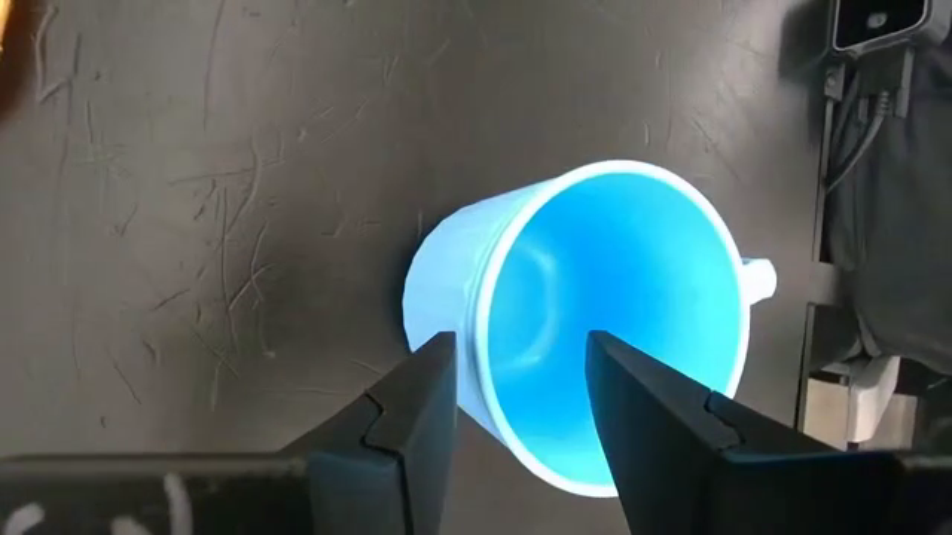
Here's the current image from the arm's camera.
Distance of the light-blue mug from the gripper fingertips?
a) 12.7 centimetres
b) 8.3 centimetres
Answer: b
